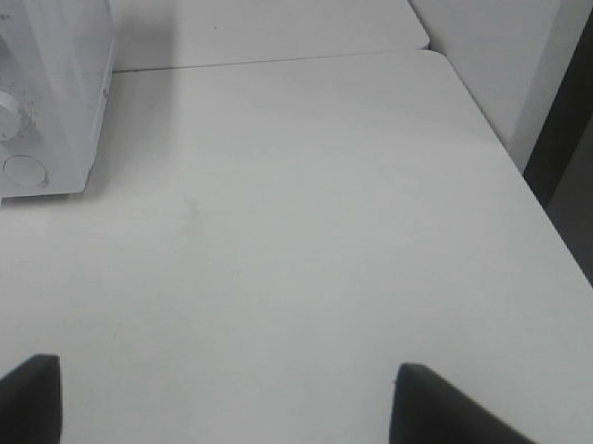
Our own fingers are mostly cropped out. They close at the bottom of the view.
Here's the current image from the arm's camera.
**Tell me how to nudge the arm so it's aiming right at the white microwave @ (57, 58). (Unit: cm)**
left by 13.9, up by 5.9

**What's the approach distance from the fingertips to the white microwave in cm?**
39.8

